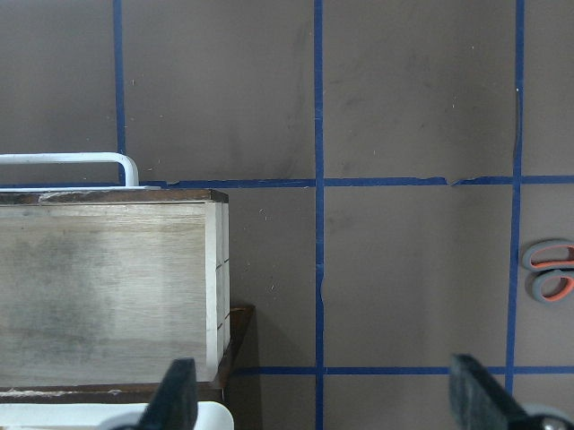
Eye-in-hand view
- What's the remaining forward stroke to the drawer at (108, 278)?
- 9.3 inches.
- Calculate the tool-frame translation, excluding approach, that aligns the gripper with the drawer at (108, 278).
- Left: 7.4 inches; down: 1.0 inches.
